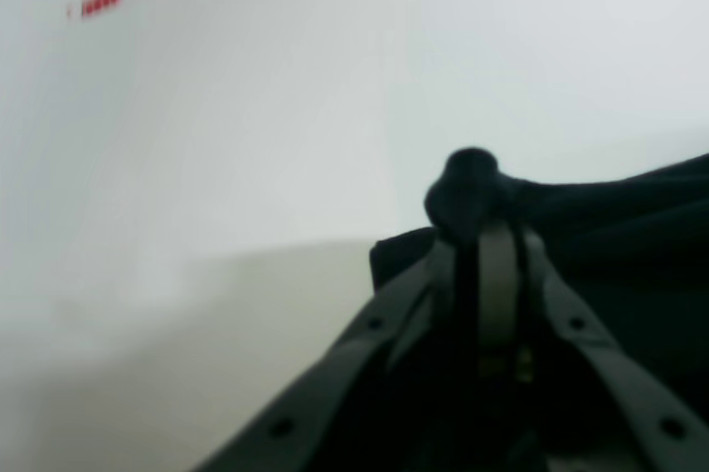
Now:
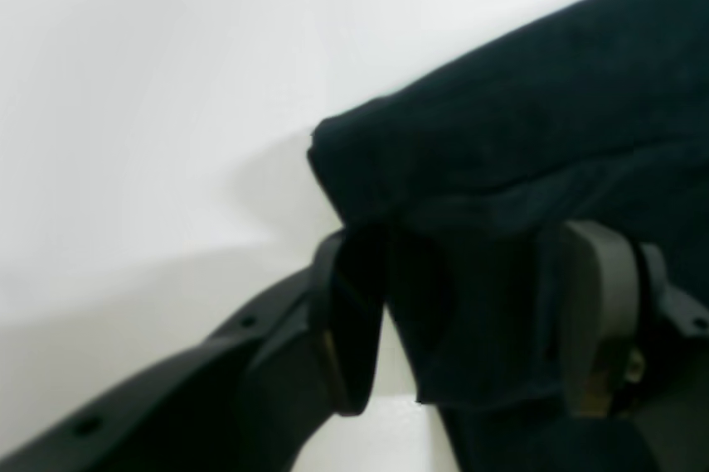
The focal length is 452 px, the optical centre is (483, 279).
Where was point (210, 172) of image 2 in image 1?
[366, 145]
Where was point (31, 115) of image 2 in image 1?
[222, 101]
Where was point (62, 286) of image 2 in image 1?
[227, 243]
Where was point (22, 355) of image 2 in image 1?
[182, 305]
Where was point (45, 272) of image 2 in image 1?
[214, 231]
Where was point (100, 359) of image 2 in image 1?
[251, 308]
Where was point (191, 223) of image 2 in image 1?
[346, 187]
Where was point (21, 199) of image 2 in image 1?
[203, 169]
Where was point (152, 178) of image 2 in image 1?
[317, 150]
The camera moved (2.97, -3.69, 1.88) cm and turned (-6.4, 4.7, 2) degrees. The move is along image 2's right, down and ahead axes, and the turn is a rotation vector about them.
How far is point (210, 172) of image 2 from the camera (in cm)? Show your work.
In image 1: (366, 145)
Lens distortion: small
Corrected for the turn = (366, 145) rotated by (6.4, -4.7, -2) degrees = (314, 89)
Disparity in x = 314 − 210 = 104 px
Pixels from centre = 314 − 483 = -169 px
Depth = (focal length × move right − pixels from centre × move ahead) / disparity = (452 × 2.97 − (-169) × 1.88) / 104 = (1342.44 − (-317.72)) / 104 = 1660.16 / 104 = 16.0 cm
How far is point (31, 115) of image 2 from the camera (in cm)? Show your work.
In image 1: (222, 101)
Lens distortion: too large to triangulate
Depth by eye ≈ 16.1 cm
